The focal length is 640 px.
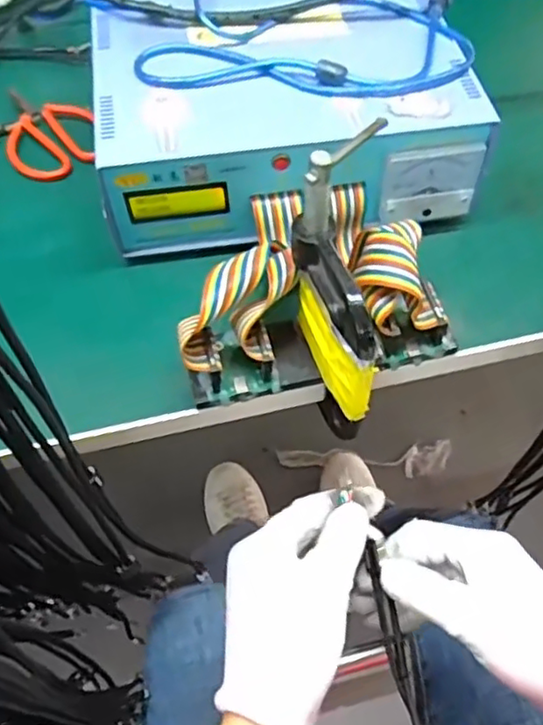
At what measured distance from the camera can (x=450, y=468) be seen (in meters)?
1.155

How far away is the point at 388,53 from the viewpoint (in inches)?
17.70

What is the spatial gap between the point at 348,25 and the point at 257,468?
0.863m

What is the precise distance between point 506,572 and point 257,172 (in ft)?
0.919

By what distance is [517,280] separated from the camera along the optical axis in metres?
0.455

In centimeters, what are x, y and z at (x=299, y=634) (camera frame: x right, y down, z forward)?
(1.4, 13.6, 31.8)

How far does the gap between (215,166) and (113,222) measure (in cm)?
7.9

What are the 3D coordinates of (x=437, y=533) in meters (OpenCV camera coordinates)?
(0.097, 0.100, 0.370)

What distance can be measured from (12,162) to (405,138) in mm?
309

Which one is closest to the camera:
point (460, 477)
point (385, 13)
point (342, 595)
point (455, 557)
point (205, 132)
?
point (342, 595)

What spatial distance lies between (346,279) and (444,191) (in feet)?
0.525

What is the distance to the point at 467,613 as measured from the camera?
334 mm

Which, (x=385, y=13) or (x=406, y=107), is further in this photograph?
(x=385, y=13)

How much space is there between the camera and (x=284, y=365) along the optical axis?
39.9cm

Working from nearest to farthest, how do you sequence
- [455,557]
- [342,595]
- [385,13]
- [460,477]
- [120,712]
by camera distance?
[342,595], [455,557], [385,13], [120,712], [460,477]

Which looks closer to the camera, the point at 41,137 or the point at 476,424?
the point at 41,137

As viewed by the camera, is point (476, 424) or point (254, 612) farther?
point (476, 424)

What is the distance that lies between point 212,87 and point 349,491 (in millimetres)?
275

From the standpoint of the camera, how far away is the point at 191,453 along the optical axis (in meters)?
1.182

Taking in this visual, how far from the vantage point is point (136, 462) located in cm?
113.4

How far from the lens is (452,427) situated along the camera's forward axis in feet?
4.072

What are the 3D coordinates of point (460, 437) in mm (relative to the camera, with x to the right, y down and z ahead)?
(366, 146, 1234)

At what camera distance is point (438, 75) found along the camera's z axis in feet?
1.406
